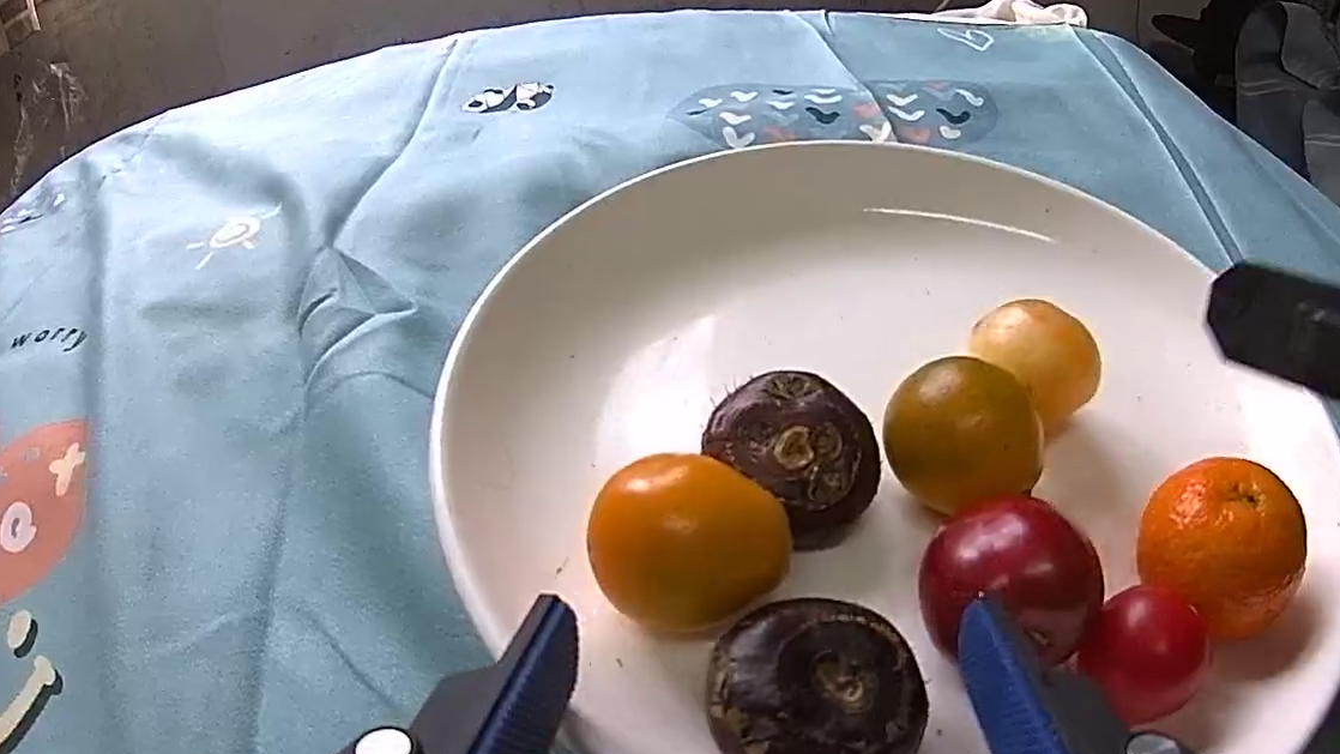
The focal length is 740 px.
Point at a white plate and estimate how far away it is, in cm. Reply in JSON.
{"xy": [719, 255], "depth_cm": 24.7}
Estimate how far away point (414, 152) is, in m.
0.316
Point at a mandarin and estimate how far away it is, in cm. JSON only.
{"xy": [1223, 546], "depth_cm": 14.1}
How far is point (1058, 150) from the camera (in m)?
0.327
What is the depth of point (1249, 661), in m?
0.148
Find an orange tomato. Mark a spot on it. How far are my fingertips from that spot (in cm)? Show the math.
Where the fingertips would meet: at (762, 607), depth ≈ 13.1 cm
Orange tomato: at (689, 543), depth ≈ 14.1 cm
Ahead = object depth - fingertip depth = 14.1 - 13.1 = 1.0 cm
Right of the fingertips ≈ -1.4 cm
Down from the fingertips ≈ -1.0 cm
Straight-line distance = sqrt(ahead^2 + right^2 + down^2) = sqrt(1.0^2 + (-1.4)^2 + (-1.0)^2) = 2.0 cm
